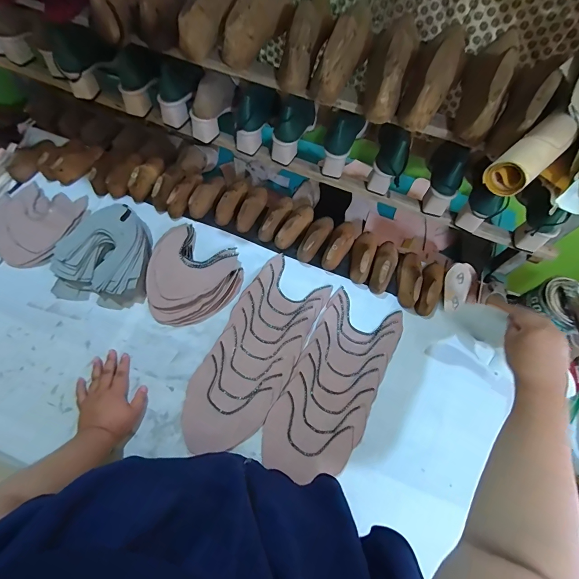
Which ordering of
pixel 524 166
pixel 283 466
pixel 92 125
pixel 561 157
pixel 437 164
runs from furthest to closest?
pixel 92 125
pixel 437 164
pixel 283 466
pixel 561 157
pixel 524 166

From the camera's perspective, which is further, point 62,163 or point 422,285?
point 62,163

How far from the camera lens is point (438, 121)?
536 millimetres

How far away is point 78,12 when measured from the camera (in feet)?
2.042

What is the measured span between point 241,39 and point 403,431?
0.765 meters

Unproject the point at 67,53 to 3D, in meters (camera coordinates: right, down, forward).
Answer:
(-0.475, -0.505, 0.698)

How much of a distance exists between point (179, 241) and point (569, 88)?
71.4 cm

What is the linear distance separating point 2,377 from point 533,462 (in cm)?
88.8

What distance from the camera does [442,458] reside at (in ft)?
2.059

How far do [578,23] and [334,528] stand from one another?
0.936 metres

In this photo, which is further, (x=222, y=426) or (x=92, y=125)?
(x=92, y=125)

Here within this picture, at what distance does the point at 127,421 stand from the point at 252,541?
44.9 centimetres

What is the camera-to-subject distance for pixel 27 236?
2.488ft

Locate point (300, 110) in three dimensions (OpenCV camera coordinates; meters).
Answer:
(0.023, -0.361, 0.659)

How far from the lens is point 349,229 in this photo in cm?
79.7

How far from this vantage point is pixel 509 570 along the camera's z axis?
1.083 feet

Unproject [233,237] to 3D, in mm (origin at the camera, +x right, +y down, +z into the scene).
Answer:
(-135, -123, 778)

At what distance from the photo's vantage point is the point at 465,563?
13.76 inches

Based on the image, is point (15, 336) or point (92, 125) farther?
point (92, 125)

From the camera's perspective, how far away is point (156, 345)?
0.684 m

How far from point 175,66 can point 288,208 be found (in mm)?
376

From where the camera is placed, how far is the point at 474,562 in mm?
346

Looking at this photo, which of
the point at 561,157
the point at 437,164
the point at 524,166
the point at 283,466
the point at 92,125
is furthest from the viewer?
the point at 92,125
